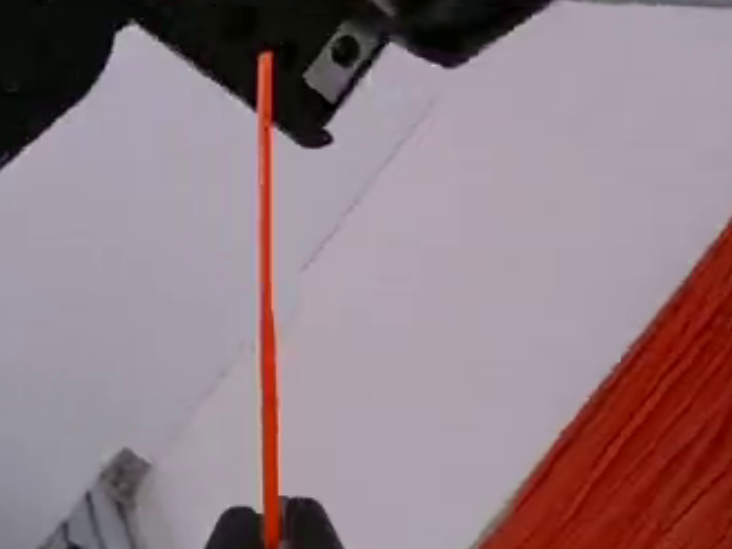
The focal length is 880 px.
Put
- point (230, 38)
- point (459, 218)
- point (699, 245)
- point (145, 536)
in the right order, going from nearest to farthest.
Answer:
point (230, 38) → point (699, 245) → point (459, 218) → point (145, 536)

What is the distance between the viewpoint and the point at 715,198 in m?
0.597

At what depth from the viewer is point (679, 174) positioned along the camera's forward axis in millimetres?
630

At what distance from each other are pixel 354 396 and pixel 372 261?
0.492 ft

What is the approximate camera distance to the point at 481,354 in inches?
26.14

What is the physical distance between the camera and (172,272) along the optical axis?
2.794ft

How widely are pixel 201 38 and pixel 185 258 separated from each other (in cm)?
72.1

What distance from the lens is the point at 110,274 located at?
2.707 feet

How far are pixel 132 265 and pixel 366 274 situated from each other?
0.741 ft

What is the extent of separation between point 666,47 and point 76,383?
0.612m

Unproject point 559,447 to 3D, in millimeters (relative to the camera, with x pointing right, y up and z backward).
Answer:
(117, -106, -558)

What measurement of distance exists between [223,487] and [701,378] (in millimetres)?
439

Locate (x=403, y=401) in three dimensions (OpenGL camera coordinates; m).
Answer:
(0.027, -0.098, -0.693)

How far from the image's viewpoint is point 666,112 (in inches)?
26.57

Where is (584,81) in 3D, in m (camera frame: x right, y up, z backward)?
(0.185, 0.166, -0.764)

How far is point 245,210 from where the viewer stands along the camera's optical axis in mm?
865

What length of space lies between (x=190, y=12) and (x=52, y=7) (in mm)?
82

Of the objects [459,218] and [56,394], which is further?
[56,394]

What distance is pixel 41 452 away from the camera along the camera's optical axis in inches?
33.47

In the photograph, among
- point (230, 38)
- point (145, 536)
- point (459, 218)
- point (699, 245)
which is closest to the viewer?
point (230, 38)

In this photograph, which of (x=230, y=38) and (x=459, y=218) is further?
(x=459, y=218)

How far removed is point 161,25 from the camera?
14.4 cm

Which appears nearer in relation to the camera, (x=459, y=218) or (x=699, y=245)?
(x=699, y=245)
